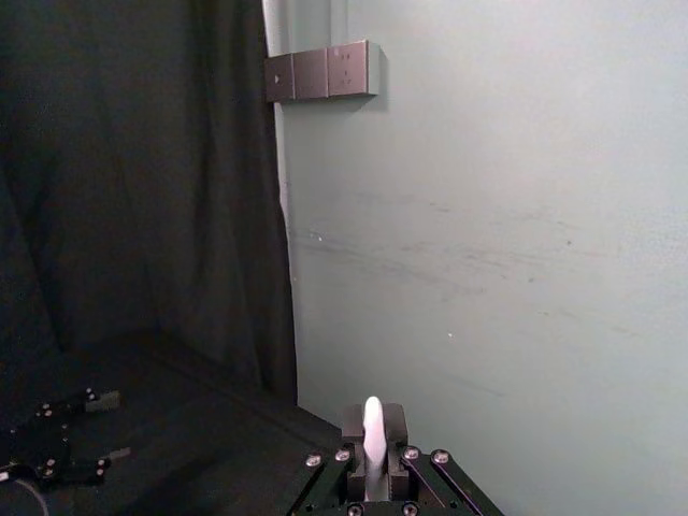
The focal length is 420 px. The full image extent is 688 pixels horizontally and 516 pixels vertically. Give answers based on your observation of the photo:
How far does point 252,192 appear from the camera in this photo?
3.075 feet

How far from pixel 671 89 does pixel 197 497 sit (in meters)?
0.765

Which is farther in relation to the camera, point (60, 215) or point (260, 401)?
point (60, 215)

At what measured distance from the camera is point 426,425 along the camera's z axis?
892mm

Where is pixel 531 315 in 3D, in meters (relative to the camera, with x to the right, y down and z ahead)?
(0.312, 0.094, 0.699)

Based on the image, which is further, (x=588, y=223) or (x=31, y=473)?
(x=588, y=223)

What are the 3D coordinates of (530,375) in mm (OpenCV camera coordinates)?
(322, 202, 725)

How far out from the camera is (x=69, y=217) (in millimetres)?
778

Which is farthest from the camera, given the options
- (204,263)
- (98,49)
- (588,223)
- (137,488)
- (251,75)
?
(204,263)

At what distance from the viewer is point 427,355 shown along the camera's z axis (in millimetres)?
846

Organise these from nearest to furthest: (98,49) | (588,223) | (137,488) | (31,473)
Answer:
1. (31,473)
2. (137,488)
3. (588,223)
4. (98,49)

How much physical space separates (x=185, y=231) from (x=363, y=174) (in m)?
0.402

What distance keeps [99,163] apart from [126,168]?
0.151 ft

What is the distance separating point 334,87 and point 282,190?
0.276 meters

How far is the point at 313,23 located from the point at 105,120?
432 mm

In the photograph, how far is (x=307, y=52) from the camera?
798 millimetres

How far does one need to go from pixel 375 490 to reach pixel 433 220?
66.1 cm

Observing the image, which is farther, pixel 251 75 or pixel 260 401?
pixel 251 75

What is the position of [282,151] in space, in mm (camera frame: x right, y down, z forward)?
(-137, -240, 945)

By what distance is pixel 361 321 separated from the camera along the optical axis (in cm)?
93.2

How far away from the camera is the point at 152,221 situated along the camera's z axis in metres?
0.870

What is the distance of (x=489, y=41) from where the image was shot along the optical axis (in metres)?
0.636

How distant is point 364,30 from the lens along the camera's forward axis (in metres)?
0.755
